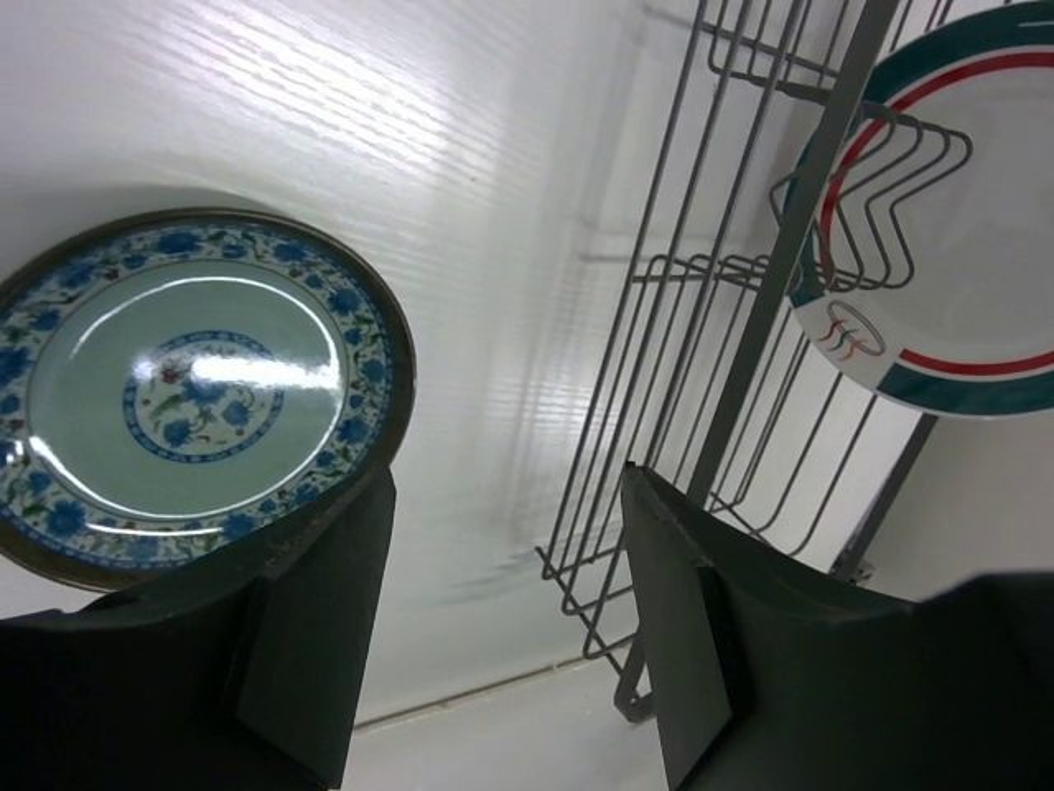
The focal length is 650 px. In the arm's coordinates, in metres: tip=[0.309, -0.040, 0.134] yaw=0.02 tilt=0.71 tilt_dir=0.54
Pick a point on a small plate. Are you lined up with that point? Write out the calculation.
Small plate: at (952, 338)
Spot straight below the gripper: (304, 304)
Gap right in the image ≈ 0.303 m
Gap up in the image ≈ -0.059 m
Image right, in the arm's axes = (cos(yaw), sin(yaw)) = (cos(0.02), sin(0.02)) = (1.000, 0.020)
Image up, in the arm's axes = (-sin(yaw), cos(yaw)) = (-0.020, 1.000)
Move = gap right × image right + gap up × image up = 0.303 × (1.000, 0.020) + (-0.059) × (-0.020, 1.000) = (0.304, -0.053) m
Target = tip + move = (0.309, -0.040) + (0.304, -0.053) = (0.613, -0.093) m
Distance to move = √(0.304² + (-0.053)²) = 0.309 m
Lined up (within 0.02 m)? 0.309 ≥ 0.02, so no
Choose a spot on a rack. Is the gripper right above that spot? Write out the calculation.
Rack: at (708, 366)
Spot straight below the gripper: (304, 304)
Gap right in the image ≈ 0.256 m
Gap up in the image ≈ -0.112 m
Image right, in the arm's axes = (cos(yaw), sin(yaw)) = (cos(0.02), sin(0.02)) = (1.000, 0.020)
Image up, in the arm's axes = (-sin(yaw), cos(yaw)) = (-0.020, 1.000)
Move = gap right × image right + gap up × image up = 0.256 × (1.000, 0.020) + (-0.112) × (-0.020, 1.000) = (0.258, -0.107) m
Target = tip + move = (0.309, -0.040) + (0.258, -0.107) = (0.567, -0.147) m
Distance to move = √(0.258² + (-0.107)²) = 0.279 m
Lined up (within 0.02 m)? 0.279 ≥ 0.02, so no
